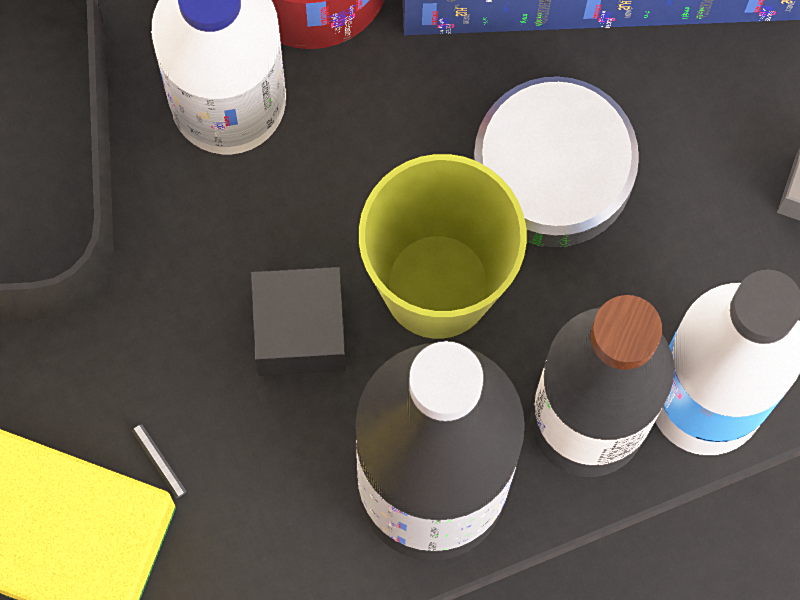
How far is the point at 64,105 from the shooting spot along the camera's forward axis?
147.2 centimetres

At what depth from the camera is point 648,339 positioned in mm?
1215

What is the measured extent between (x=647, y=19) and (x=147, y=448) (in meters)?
0.347

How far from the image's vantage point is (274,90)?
141.2 centimetres

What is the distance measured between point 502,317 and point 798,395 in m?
0.159

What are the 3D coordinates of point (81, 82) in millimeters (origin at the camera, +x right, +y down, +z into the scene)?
(-169, -115, 1475)

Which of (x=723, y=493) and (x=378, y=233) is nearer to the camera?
(x=378, y=233)

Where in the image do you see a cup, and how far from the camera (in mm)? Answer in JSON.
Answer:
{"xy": [441, 242], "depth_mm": 1457}

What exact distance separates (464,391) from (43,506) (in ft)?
1.086

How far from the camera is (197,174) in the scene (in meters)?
1.468

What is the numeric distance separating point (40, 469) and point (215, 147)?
19.6 cm

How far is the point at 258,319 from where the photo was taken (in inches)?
55.31

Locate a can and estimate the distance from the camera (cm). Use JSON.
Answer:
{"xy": [561, 157], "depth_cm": 143.5}

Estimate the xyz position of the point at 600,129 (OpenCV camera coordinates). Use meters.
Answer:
(0.104, -0.088, 1.438)

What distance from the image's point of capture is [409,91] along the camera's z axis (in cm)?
147.8

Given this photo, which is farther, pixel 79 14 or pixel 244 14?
pixel 79 14

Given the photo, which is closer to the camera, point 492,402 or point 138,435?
point 492,402

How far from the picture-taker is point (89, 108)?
147.2cm

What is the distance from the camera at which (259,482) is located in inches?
56.41
